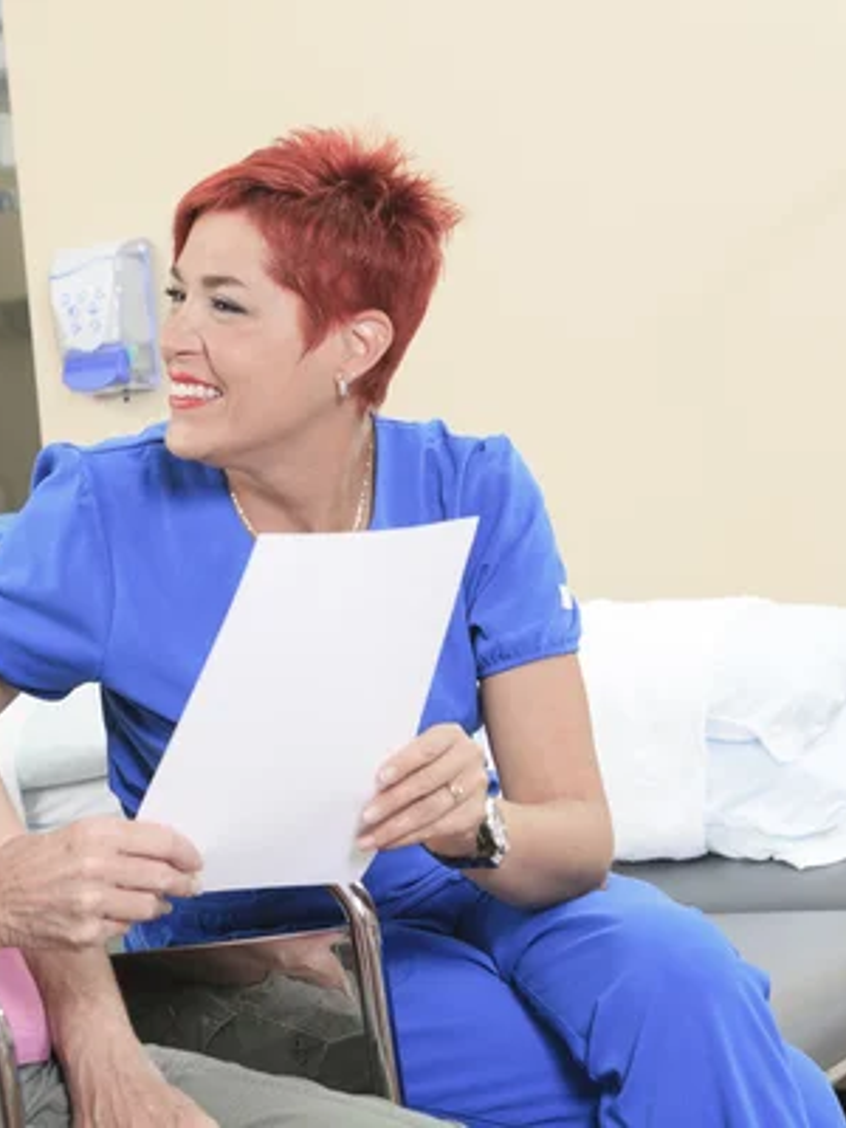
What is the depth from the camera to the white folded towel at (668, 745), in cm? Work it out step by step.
Opposite edges: (661, 600), (661, 859)
Actual size across the line of sight: about 32.5 cm
Size in the image = 859 - 600 = 259 px
Focal length: about 2180 px
Depth = focal length * actual size / size in the image = 2180 * 32.5 / 259 = 273.6 cm
